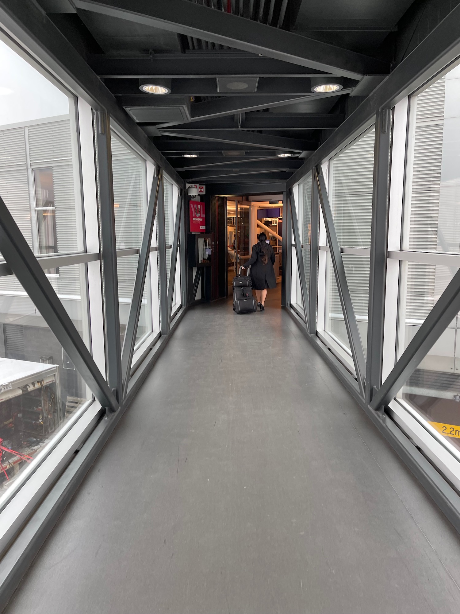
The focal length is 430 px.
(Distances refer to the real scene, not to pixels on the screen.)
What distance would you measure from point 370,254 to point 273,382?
1.78m

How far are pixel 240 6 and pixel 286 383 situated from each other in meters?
3.38

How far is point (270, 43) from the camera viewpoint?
2.72 metres

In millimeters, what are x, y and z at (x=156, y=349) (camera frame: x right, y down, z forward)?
(-987, 564, 5754)

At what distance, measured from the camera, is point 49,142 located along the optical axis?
291 cm

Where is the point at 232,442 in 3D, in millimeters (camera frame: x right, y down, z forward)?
(20, 1039, 3293)

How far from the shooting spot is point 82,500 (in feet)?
8.34

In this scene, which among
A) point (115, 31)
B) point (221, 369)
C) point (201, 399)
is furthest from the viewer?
point (221, 369)

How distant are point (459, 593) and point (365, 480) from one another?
907 mm

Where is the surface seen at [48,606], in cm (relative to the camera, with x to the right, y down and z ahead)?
(-76, 125, 179)

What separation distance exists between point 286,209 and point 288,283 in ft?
5.21

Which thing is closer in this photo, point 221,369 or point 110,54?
point 110,54

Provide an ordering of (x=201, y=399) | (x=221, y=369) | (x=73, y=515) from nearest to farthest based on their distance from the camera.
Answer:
(x=73, y=515) < (x=201, y=399) < (x=221, y=369)

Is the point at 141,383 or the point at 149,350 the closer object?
the point at 141,383

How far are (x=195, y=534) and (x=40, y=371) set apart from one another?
1.36m

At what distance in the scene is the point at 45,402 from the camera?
9.20 ft

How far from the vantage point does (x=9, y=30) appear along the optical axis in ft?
7.20

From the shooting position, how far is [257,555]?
2.08 m

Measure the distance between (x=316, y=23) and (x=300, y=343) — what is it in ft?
14.1

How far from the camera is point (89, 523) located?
7.66ft

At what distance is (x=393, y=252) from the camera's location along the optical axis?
3.42 m

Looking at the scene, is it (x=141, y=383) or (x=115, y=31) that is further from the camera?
(x=141, y=383)

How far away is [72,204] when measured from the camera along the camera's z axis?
3316mm
